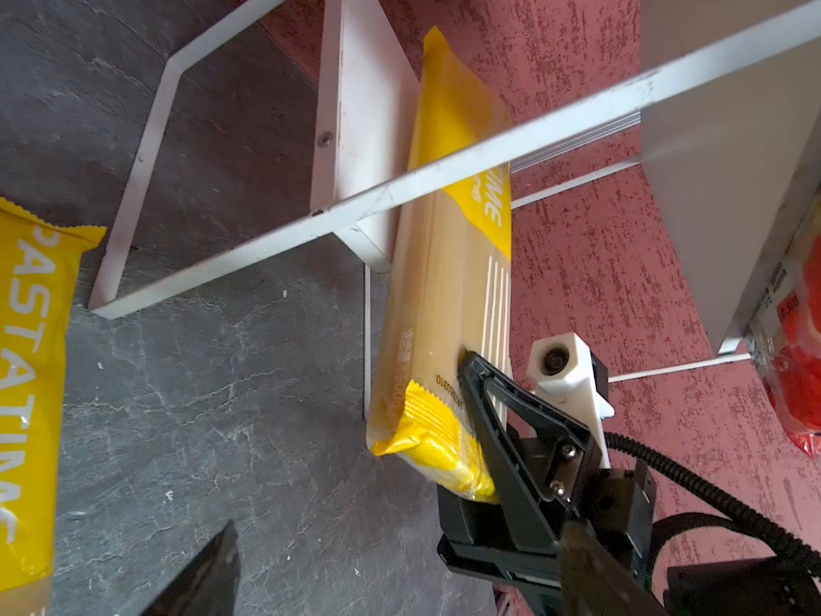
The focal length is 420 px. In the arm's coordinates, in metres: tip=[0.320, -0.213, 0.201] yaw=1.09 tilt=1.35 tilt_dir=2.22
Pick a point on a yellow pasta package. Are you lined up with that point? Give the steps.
Yellow pasta package: pixel (451, 291)
Where the gripper would land, going straight down: (16, 576)
Error right in the image ~ 0.053 m
Error up in the image ~ 0.106 m
Image right, in the arm's axes = (cos(yaw), sin(yaw)) = (cos(1.09), sin(1.09)) = (0.462, 0.887)
Image up, in the arm's axes = (-sin(yaw), cos(yaw)) = (-0.887, 0.462)
Move = error right * image right + error up * image up = 0.053 * (0.462, 0.887) + 0.106 * (-0.887, 0.462) = (-0.070, 0.096) m
Goal = tip + move = (0.320, -0.213) + (-0.070, 0.096) = (0.250, -0.117) m
Distance to move = sqrt((-0.070)**2 + 0.096**2) = 0.119 m
Lined up (within 0.02 m)? 0.119 >= 0.02, so no
